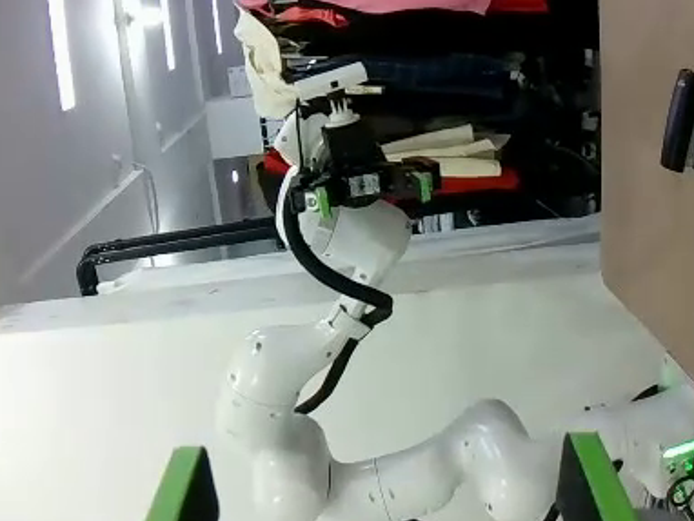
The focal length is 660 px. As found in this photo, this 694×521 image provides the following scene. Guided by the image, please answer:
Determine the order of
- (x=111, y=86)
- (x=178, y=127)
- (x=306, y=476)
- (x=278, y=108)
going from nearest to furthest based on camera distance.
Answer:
(x=306, y=476) → (x=278, y=108) → (x=111, y=86) → (x=178, y=127)

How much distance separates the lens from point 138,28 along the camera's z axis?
374.6 cm

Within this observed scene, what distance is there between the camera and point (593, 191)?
244.4 centimetres

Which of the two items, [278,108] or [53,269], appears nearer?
[278,108]

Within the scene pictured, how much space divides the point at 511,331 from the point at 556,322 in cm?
15.1

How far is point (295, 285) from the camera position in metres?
1.967

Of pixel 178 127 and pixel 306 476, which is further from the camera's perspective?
pixel 178 127

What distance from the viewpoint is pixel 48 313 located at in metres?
2.020

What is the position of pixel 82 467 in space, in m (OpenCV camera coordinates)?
(-0.913, 0.704, 2.066)

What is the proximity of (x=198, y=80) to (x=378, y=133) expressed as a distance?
3.577 meters

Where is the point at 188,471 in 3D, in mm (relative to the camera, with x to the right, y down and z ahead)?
(-32, 42, 125)

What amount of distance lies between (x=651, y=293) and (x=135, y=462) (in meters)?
1.771

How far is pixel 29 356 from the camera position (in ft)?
6.283

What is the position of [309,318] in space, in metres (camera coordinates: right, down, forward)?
(-0.106, 0.164, 1.852)

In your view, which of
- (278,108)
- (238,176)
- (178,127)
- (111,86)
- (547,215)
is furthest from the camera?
(238,176)

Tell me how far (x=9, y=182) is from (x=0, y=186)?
7.9 centimetres

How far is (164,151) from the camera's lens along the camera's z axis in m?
4.178

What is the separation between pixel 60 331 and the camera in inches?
74.18

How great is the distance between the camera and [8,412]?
1.995m

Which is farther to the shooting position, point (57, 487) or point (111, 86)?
point (111, 86)

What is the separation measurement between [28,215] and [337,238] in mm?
2074

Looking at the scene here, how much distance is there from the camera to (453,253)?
2.147 m

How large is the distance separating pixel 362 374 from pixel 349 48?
3.229ft
